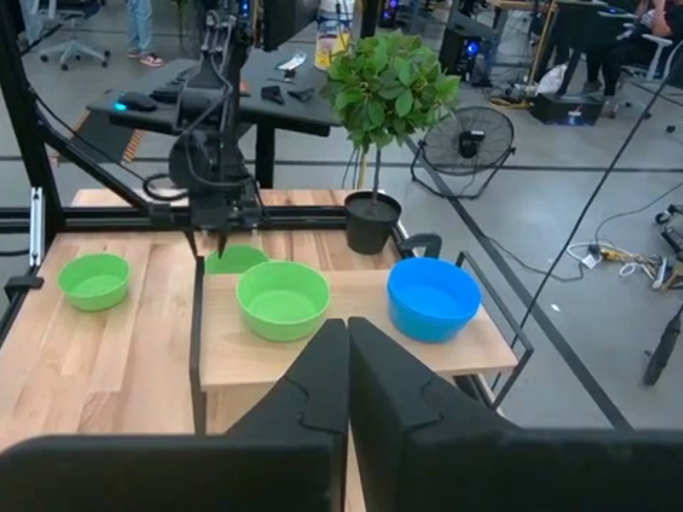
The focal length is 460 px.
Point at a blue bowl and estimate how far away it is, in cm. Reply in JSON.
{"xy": [436, 293], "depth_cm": 62.8}
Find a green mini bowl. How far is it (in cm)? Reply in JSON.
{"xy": [242, 256], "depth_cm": 88.5}
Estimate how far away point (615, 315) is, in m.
2.155
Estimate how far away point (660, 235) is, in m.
2.754
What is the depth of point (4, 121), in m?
3.216
